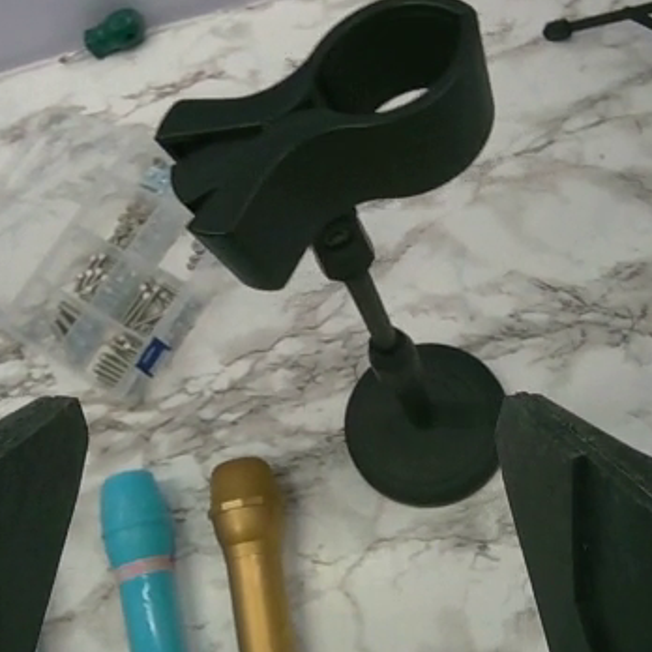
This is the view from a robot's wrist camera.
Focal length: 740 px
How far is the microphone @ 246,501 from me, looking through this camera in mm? The camera is 459 millimeters from the microphone @ 246,501.
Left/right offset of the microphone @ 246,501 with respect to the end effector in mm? Maybe 39 millimeters left.
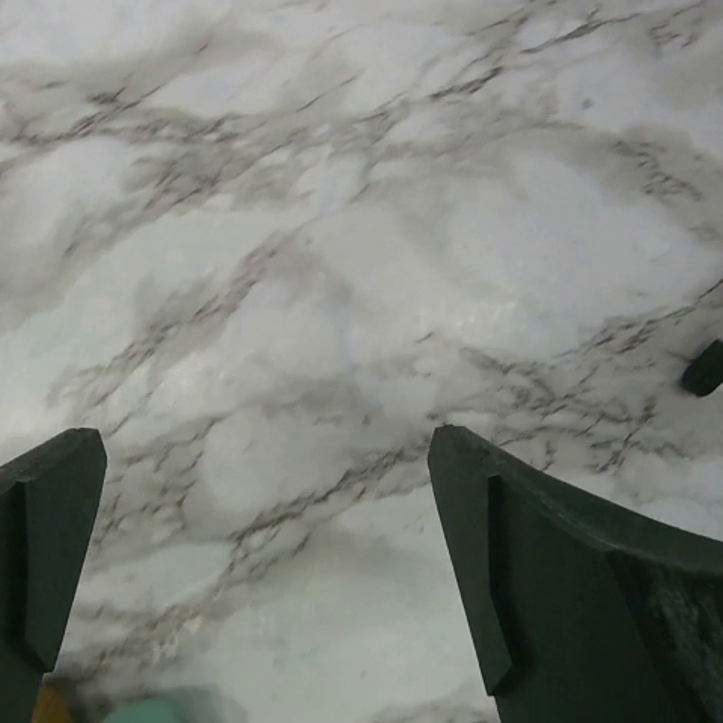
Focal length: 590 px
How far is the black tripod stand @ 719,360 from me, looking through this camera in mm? The camera is 220 millimeters from the black tripod stand @ 719,360.
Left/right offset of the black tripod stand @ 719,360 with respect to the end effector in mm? Maybe 168 millimeters right.
